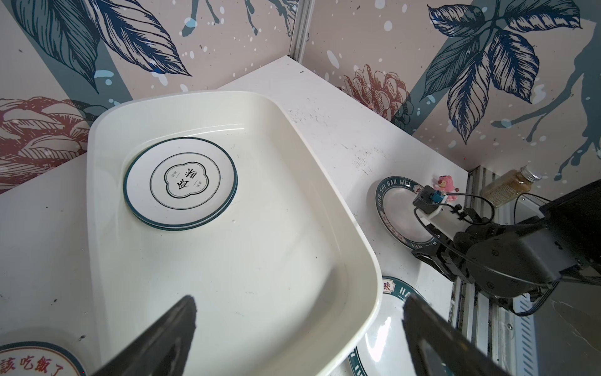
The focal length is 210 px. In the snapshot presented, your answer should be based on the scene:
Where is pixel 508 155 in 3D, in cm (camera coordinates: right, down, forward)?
(60.8, -7.5, 61.3)

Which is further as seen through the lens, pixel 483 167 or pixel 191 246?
pixel 483 167

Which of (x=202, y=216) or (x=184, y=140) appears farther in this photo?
(x=184, y=140)

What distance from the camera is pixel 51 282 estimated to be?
11.21 inches

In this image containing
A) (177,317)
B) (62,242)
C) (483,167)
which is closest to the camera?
(177,317)

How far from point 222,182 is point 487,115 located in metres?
0.714

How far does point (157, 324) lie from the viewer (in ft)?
0.245

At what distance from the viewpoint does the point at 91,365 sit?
25.3cm

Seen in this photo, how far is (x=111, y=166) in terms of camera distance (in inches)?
13.29

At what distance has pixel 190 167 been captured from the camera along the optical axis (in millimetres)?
405

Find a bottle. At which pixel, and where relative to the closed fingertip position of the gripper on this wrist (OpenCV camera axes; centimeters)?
(510, 185), offset (53.8, -4.5, 44.1)

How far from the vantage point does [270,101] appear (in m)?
0.454

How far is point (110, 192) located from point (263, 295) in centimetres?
27.2

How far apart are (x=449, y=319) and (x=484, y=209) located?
33.5 cm

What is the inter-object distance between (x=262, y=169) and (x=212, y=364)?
0.312 m

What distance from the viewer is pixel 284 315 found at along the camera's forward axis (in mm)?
322

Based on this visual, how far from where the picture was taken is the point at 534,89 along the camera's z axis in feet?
1.653

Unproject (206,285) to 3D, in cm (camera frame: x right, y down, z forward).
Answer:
(-14.0, 14.3, 31.9)
